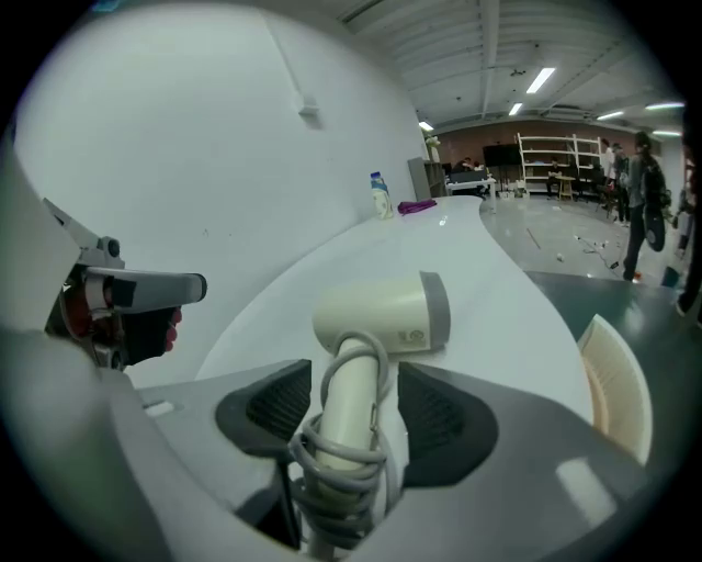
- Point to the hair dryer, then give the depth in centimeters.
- (377, 318), 12.9 cm
